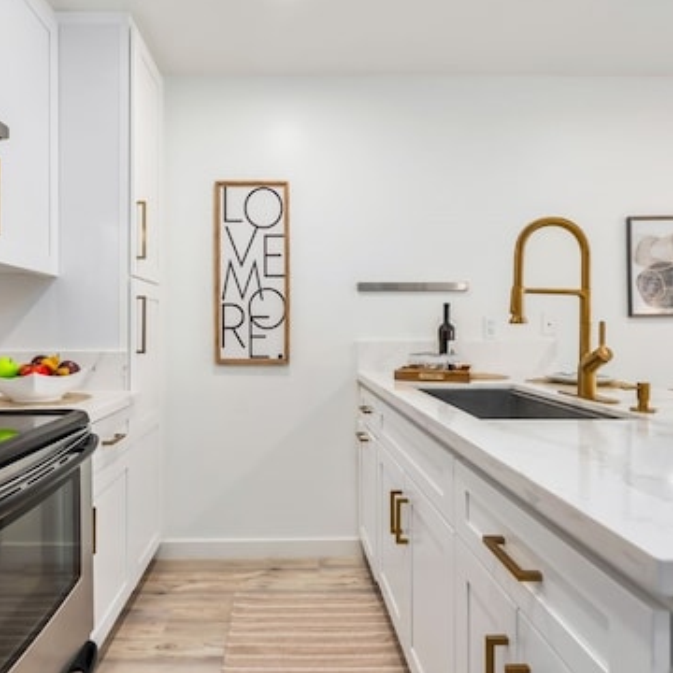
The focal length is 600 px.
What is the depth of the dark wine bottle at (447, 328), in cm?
292.0
